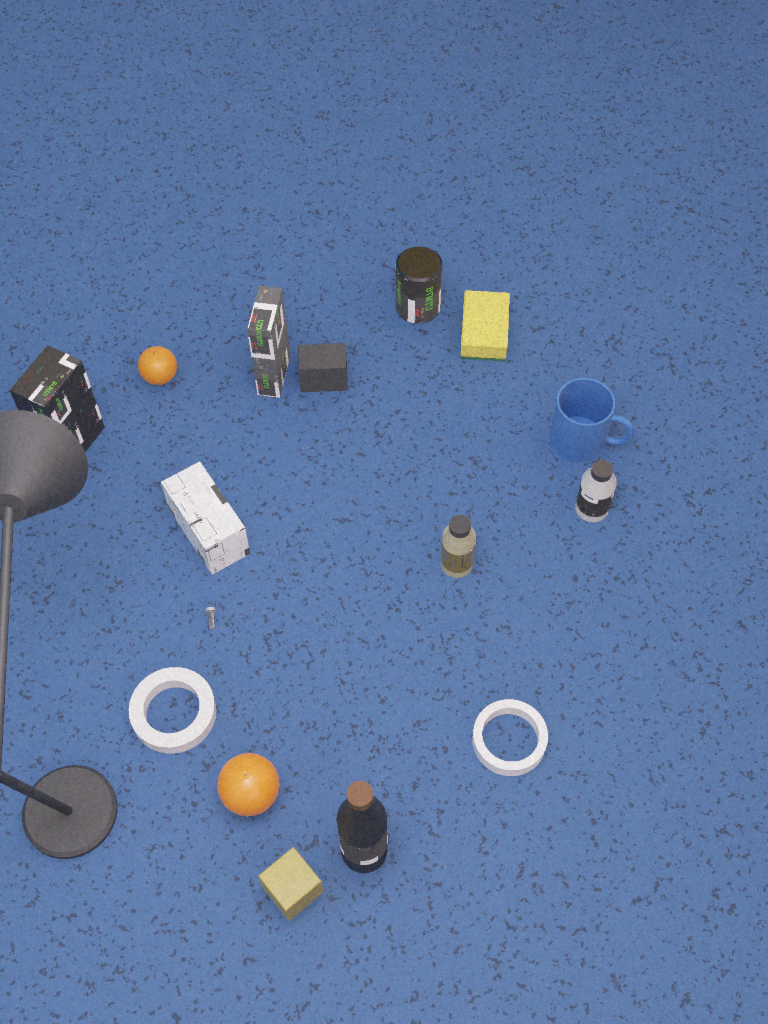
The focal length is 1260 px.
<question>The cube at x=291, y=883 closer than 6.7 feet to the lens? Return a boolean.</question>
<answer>True</answer>
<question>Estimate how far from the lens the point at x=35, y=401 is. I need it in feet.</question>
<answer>5.8 feet.</answer>
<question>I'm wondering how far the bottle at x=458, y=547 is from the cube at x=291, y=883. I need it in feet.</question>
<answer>1.7 feet.</answer>
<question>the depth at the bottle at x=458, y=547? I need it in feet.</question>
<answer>5.7 feet.</answer>
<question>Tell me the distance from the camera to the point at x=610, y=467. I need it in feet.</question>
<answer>5.9 feet.</answer>
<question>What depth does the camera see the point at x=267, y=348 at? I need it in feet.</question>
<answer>6.2 feet.</answer>
